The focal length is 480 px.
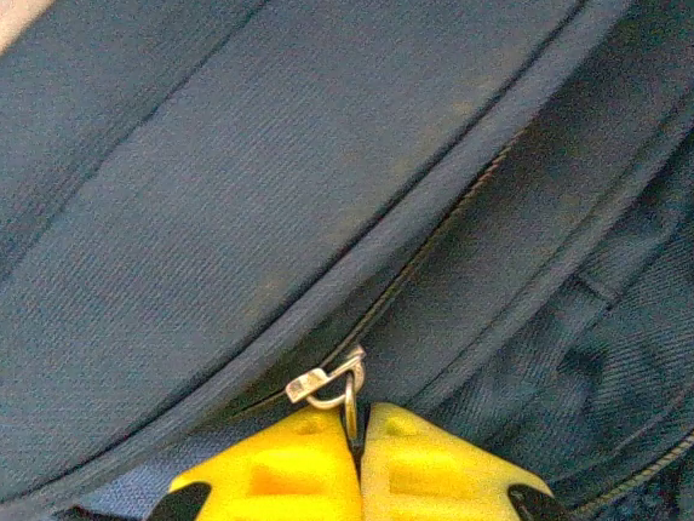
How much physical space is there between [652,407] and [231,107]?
3.99 inches

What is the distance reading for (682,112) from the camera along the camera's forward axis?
93 mm

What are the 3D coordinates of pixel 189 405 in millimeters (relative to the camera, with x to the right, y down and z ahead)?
(-25, 23, 76)

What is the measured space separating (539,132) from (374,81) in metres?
0.04

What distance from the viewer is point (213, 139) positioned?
78mm

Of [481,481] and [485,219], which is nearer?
[481,481]

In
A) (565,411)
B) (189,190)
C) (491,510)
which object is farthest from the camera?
(565,411)

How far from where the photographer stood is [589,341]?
10.2 cm

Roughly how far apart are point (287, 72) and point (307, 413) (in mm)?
59

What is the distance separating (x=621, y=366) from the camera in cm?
9.8

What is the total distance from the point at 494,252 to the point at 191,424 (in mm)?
64

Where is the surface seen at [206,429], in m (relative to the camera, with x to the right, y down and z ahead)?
(-0.027, 0.032, 0.090)

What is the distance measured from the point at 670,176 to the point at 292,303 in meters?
0.09

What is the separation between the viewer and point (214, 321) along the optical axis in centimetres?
7.7

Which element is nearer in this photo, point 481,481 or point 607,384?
point 481,481

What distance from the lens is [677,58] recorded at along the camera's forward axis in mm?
92

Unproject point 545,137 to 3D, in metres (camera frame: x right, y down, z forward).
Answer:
(0.039, -0.024, 0.091)

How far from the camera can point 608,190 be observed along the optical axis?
9.3 cm

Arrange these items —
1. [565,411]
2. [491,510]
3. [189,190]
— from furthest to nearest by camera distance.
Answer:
[565,411] → [189,190] → [491,510]

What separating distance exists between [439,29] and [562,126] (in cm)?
3.4

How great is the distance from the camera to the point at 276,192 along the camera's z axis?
0.250 ft

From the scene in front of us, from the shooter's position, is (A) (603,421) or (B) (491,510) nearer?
(B) (491,510)

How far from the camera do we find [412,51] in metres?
0.07
